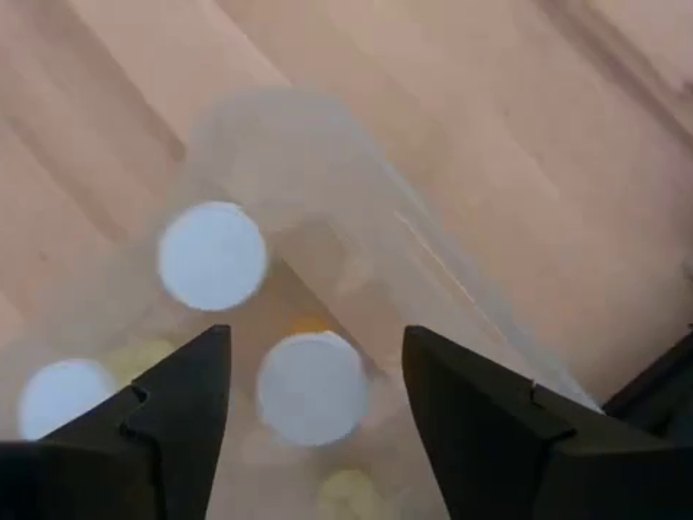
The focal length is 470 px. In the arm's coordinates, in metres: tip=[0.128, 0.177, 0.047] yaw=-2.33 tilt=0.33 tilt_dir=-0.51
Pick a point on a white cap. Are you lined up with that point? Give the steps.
White cap: pixel (212, 259)
Spot straight below the gripper: (325, 340)
Gap right in the picture ≈ -0.027 m
Gap up in the picture ≈ 0.018 m
Picture right, in the arm's axes = (cos(yaw), sin(yaw)) = (cos(-2.33), sin(-2.33)) = (-0.688, -0.725)
Picture up, in the arm's axes = (-sin(yaw), cos(yaw)) = (0.725, -0.688)
Move = gap right * picture right + gap up * picture up = -0.027 * (-0.688, -0.725) + 0.018 * (0.725, -0.688) = (0.032, 0.007) m
Target = tip + move = (0.128, 0.177) + (0.032, 0.007) = (0.160, 0.184) m
Distance to move = sqrt(0.032^2 + 0.007^2) = 0.033 m
Lined up (within 0.02 m)? 0.033 >= 0.02, so no
